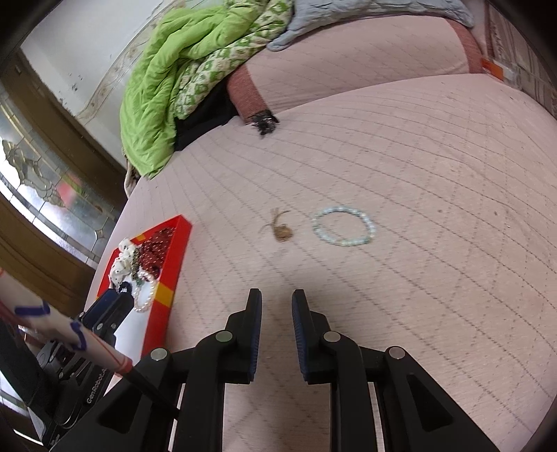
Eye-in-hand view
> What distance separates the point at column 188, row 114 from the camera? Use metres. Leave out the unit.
0.561
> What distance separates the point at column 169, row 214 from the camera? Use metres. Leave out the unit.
0.417
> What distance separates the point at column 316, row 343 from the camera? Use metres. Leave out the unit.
0.075
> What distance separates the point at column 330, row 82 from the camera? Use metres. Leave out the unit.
0.419
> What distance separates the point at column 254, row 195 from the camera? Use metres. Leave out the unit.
0.311
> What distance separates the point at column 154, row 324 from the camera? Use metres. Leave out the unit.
0.220
